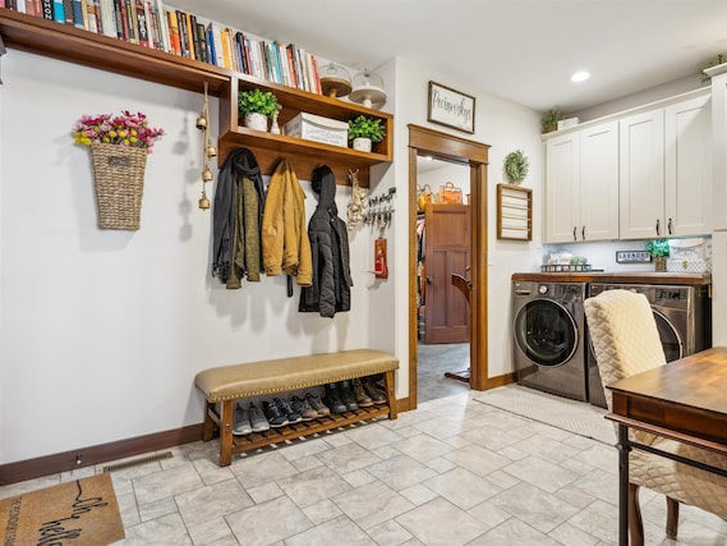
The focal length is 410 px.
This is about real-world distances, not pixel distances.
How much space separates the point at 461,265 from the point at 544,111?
234 cm

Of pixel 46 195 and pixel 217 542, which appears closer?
pixel 217 542

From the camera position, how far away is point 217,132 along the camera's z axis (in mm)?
2641

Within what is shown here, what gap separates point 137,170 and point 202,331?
39.7 inches

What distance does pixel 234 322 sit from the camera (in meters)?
2.73

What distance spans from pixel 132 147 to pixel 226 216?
60 cm

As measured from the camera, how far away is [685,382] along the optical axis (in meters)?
1.20

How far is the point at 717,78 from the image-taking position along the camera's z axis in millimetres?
2770

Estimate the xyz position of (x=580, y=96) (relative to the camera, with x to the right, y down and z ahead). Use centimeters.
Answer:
(198, -160, 374)

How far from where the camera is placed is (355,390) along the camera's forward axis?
296 centimetres

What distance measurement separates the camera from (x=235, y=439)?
241 cm

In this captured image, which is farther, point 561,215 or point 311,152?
point 561,215

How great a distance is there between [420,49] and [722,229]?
241 cm

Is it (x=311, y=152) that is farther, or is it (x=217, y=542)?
(x=311, y=152)

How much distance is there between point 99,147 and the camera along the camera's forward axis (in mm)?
2147

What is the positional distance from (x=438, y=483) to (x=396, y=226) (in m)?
1.73

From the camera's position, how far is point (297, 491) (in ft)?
6.62

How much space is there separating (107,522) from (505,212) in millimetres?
3524

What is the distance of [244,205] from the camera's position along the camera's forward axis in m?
2.59

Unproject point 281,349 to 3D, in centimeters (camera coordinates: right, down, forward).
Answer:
(-57, 54, 293)

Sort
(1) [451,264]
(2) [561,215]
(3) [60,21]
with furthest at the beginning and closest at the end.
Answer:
(1) [451,264], (2) [561,215], (3) [60,21]

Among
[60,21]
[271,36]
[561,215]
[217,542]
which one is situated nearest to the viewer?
[217,542]

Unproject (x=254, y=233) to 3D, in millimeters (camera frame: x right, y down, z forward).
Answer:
(-675, -247, 2590)
